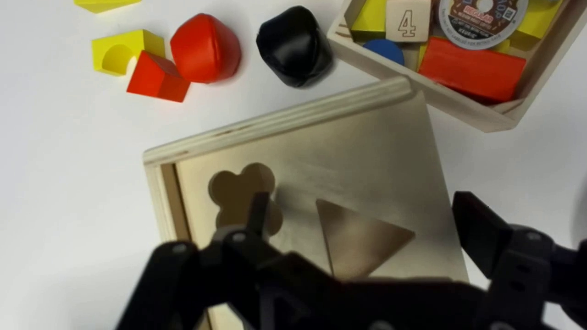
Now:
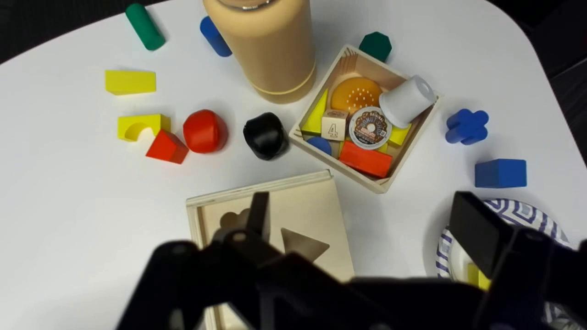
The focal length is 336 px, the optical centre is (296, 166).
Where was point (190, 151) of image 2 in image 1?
[191, 82]
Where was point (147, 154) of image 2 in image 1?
[128, 89]
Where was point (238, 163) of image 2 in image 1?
[260, 96]
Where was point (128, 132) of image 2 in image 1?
[107, 60]
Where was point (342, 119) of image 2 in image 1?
[424, 0]
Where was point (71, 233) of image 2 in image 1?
[68, 198]
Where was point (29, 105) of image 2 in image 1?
[4, 39]
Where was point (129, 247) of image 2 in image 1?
[131, 216]
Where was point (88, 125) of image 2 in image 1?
[68, 59]
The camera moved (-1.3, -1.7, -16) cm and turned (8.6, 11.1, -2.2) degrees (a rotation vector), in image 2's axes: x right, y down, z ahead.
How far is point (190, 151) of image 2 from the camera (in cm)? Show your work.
Same point in image 1: (191, 82)
Lens distortion: small
Without the rotation = (191, 82) rotated by (-8.6, -11.1, 2.2) degrees = (121, 124)
Parallax in x = 121 - 190 = -69 px
Pixels from centre = 121 - 296 = -175 px
Depth = (focal length * move right - pixels from centre * move ahead) / parallax = (336 * (-1.3) - (-175) * (-16)) / (-69) = (-436.8 - 2800) / (-69) = -3236.8 / (-69) = 46.9 cm
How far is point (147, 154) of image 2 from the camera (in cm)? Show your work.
Same point in image 1: (128, 89)
Lens distortion: small
Without the rotation = (128, 89) rotated by (-8.6, -11.1, 2.2) degrees = (45, 126)
Parallax in x = 45 - 147 = -102 px
Pixels from centre = 45 - 296 = -251 px
Depth = (focal length * move right - pixels from centre * move ahead) / parallax = (336 * (-1.3) - (-251) * (-16)) / (-102) = (-436.8 - 4016) / (-102) = -4452.8 / (-102) = 43.7 cm
